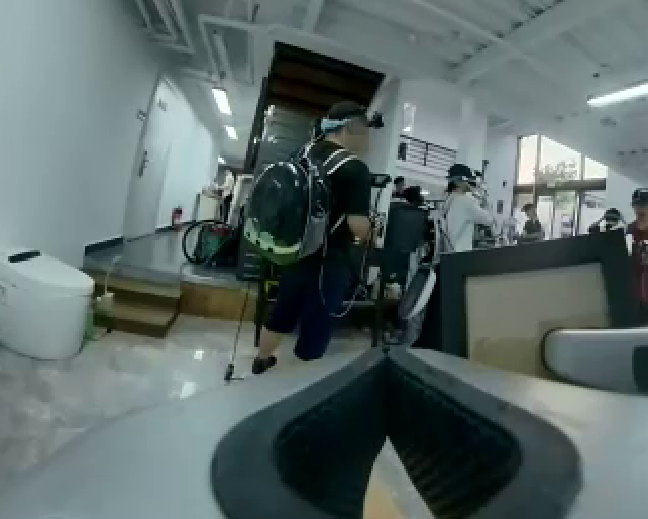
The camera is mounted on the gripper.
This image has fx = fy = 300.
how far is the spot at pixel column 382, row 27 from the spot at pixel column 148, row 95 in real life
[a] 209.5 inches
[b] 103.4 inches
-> [b]
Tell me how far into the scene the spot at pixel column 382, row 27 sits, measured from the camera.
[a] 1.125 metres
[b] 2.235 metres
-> [b]
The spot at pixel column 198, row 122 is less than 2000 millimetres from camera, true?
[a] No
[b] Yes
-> [a]
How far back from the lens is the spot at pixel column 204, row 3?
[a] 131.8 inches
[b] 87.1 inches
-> [b]
